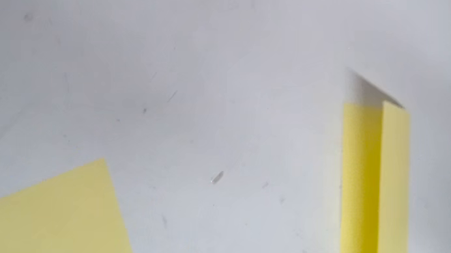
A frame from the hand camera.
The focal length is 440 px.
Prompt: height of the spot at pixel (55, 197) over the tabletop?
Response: 0.0 cm.

